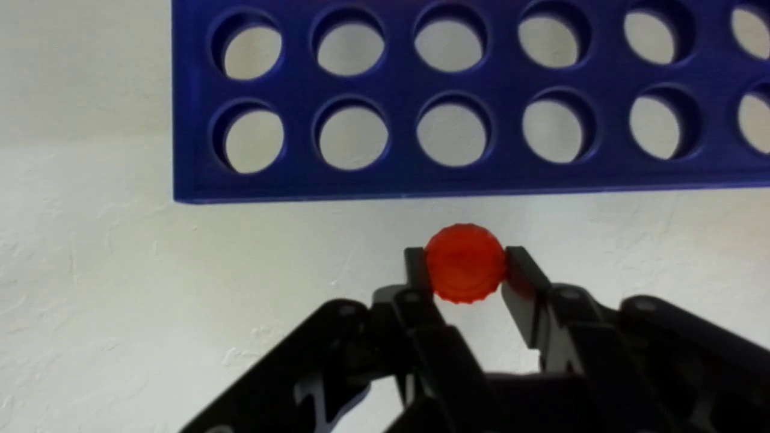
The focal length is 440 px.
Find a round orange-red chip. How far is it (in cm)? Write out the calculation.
Location: (464, 250)
Opposite edges: (455, 225), (477, 300)
Size in the image = √((477 - 455)² + (300 - 225)²) = 78 px
True size ≈ 2.8 cm
Depth = focal length × true size / size in the image = 440 × 2.8 / 78 = 15.8 cm
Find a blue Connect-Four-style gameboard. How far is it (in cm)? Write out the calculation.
Location: (714, 74)
Opposite edges: (173, 101), (740, 101)
Size in the image = 740 - 173 = 567 px
True size ≈ 18.8 cm
Depth = focal length × true size / size in the image = 440 × 18.8 / 567 = 14.6 cm
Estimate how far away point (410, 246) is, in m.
0.30
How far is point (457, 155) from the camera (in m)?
0.30
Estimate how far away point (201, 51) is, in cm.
14.9
